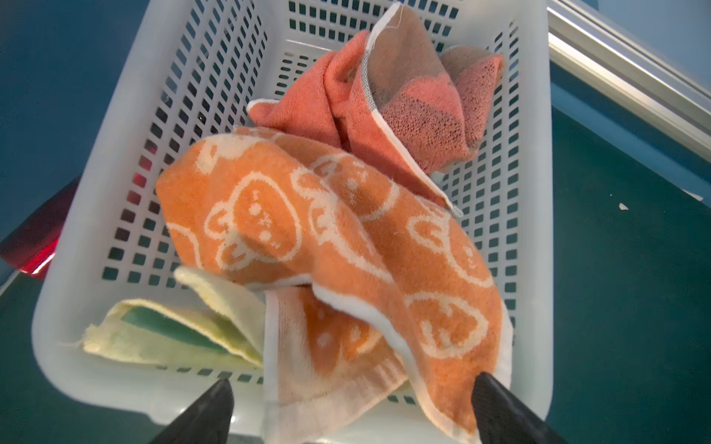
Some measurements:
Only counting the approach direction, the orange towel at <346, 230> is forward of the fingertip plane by 0.052m.
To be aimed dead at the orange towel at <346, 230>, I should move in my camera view up.
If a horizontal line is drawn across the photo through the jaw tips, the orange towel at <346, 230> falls above it.
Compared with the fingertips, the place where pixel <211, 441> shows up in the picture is lower.
